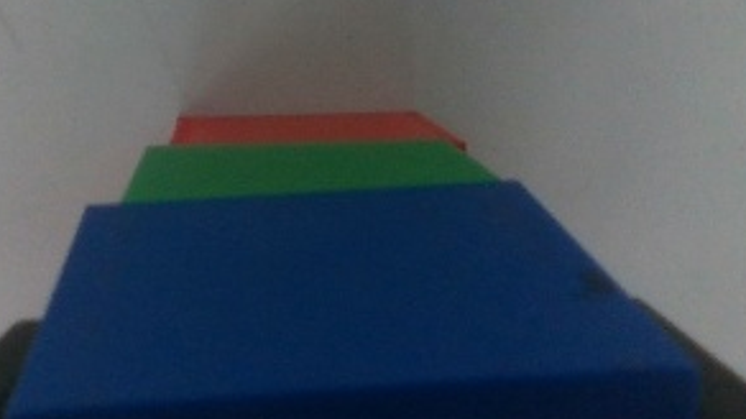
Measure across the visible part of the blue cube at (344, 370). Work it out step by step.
True size ≈ 5.7 cm
Opposite edges: (24, 370), (693, 370)
Apparent size = 693 − 24 = 669 px
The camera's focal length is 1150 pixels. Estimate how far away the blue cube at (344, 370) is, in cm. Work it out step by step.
Depth = focal length × true size ÷ apparent size = 1150 × 5.7 ÷ 669 = 9.8 cm
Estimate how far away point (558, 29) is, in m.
0.238
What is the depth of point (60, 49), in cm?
23.6
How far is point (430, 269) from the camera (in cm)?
12.6
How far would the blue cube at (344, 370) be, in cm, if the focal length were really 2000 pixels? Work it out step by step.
Depth = focal length × true size ÷ apparent size = 2000 × 5.7 ÷ 669 = 17.0 cm
